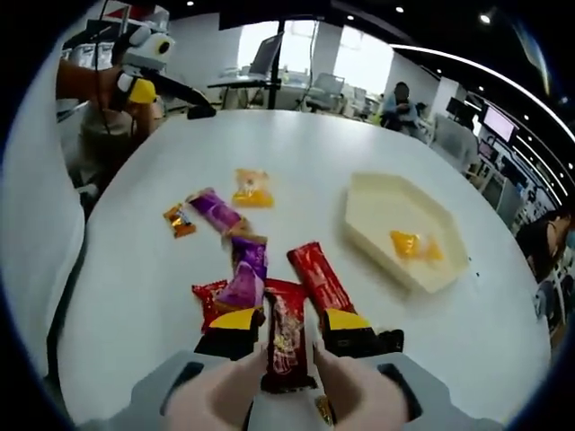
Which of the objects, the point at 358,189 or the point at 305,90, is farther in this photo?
the point at 305,90

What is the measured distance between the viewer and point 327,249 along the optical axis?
197 mm

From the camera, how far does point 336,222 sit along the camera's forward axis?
0.23m

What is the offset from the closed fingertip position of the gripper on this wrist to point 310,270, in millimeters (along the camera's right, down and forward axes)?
(6, -13, 35)

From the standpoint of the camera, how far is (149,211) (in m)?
0.19

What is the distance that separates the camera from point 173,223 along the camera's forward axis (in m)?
0.18

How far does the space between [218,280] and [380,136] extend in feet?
2.27

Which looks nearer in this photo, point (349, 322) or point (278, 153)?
point (349, 322)

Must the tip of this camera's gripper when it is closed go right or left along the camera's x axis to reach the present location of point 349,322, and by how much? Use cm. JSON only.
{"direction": "right", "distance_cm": 1.9}

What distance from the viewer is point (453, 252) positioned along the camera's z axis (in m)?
0.20

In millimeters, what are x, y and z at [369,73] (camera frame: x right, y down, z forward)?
(2111, -4005, 3594)

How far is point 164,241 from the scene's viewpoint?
0.17m

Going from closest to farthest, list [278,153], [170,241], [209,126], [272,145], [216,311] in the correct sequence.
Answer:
[216,311] < [170,241] < [278,153] < [272,145] < [209,126]

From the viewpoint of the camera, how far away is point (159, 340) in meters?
0.10

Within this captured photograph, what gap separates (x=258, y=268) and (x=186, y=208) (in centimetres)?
12.8

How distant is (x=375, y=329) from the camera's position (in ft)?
0.46

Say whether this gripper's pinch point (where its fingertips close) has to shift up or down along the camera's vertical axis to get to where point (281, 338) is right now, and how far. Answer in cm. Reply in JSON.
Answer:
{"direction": "down", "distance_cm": 2.8}

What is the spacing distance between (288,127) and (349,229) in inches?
14.95

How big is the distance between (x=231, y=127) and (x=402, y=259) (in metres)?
0.46

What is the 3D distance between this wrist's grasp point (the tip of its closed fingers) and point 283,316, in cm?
2.3

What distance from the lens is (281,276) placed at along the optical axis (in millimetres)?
167

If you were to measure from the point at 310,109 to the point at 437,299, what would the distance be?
2.79 meters

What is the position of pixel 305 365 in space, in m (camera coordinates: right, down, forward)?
(0.011, 0.101, 0.106)

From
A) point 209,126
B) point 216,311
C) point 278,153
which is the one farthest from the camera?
point 209,126

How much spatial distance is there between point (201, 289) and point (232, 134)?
36.5 cm

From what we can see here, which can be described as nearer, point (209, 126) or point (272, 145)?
point (272, 145)

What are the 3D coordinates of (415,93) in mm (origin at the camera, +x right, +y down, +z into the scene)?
(3736, -3862, 3788)
